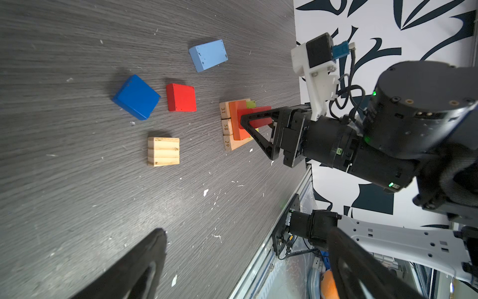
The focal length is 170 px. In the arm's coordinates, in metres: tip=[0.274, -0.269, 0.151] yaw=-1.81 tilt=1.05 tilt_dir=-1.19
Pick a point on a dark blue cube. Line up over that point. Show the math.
Dark blue cube: at (137, 98)
Going straight down, the gripper lands at: (135, 201)
Error right in the picture ≈ -0.009 m
Error up in the picture ≈ 0.096 m
Picture right, in the arm's axes = (cos(yaw), sin(yaw)) = (cos(-1.81), sin(-1.81)) = (-0.237, -0.972)
Picture up, in the arm's axes = (-sin(yaw), cos(yaw)) = (0.972, -0.237)
Move = error right × picture right + error up × picture up = -0.009 × (-0.237, -0.972) + 0.096 × (0.972, -0.237) = (0.095, -0.014) m
Target = tip + move = (0.274, -0.269) + (0.095, -0.014) = (0.369, -0.283) m
Length of the move = √(0.095² + (-0.014)²) = 0.096 m
Lined up before moving (within 0.02 m)? 0.096 ≥ 0.02, so no
